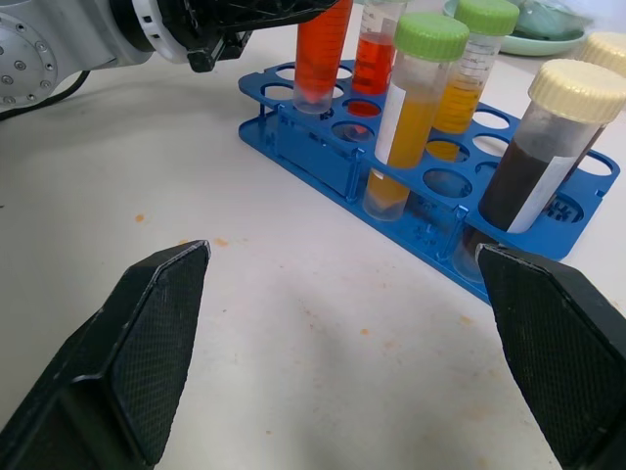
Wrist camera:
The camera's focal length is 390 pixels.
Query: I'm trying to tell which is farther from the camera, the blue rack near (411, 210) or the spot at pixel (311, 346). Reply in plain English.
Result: From the camera's viewpoint, the farther of the blue rack near (411, 210) and the spot at pixel (311, 346) is the blue rack near (411, 210).
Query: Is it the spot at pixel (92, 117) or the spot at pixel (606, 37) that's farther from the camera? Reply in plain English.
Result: Out of the spot at pixel (92, 117) and the spot at pixel (606, 37), the one further from the camera is the spot at pixel (92, 117).
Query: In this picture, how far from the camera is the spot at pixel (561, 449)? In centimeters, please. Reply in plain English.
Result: The distance between the lens and the spot at pixel (561, 449) is 6.7cm.
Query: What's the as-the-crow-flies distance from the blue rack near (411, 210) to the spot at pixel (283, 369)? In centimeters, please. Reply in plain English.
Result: distance from the blue rack near (411, 210) to the spot at pixel (283, 369) is roughly 14.0cm
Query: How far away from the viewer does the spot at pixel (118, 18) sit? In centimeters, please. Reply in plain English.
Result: Measured from the camera, the spot at pixel (118, 18) is 23.6cm away.
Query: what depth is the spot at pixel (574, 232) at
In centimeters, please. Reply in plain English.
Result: From where the picture was taken, the spot at pixel (574, 232) is about 20.8cm away.
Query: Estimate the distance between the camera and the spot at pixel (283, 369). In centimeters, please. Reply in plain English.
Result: The camera depth at the spot at pixel (283, 369) is 18.7cm.
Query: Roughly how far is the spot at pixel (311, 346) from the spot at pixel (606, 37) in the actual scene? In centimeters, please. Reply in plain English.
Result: The distance from the spot at pixel (311, 346) to the spot at pixel (606, 37) is 21.2cm.
